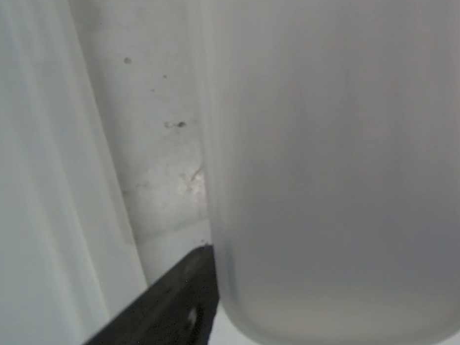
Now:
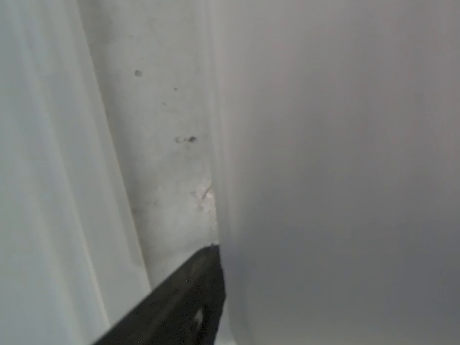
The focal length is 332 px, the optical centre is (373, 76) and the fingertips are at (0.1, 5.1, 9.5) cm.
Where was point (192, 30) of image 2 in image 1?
[180, 20]
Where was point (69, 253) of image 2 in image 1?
[63, 237]
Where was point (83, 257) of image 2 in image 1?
[77, 239]
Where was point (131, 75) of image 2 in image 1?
[120, 62]
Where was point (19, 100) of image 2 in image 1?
[10, 87]
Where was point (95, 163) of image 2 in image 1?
[86, 148]
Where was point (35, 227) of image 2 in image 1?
[29, 212]
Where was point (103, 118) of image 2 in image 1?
[93, 104]
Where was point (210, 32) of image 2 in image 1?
[197, 22]
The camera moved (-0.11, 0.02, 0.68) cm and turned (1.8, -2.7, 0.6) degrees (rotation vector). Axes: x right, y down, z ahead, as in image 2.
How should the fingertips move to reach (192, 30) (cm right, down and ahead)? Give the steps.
In image 1: (180, 20)
Lens distortion: small, but non-square pixels can throw off triangulation
Depth by eye ≈ 9.3 cm
Right of the camera = (x - centre x) · depth / focal length = (192 - 373) · 9.3 / 332 = -5.1 cm
Down from the camera = (y - centre y) · depth / focal length = (30 - 76) · 9.3 / 332 = -1.3 cm
Offset = (right, down, depth) - fingertips = (-5.1, -1.3, 9.3) - (0.1, 5.1, 9.5) = (-5.2, -6.4, -0.2) cm
Between the fingers? no
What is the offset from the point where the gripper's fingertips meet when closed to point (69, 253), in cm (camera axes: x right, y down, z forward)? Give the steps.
In image 1: (63, 237)
Lens distortion: small, but non-square pixels can throw off triangulation
Depth by eye ≈ 10.3 cm
Right of the camera ≈ -9.5 cm
Down from the camera ≈ 5.1 cm
Offset = (right, down, depth) - fingertips = (-9.5, 5.1, 10.3) - (0.1, 5.1, 9.5) = (-9.6, 0.0, 0.8) cm
Between the fingers? no
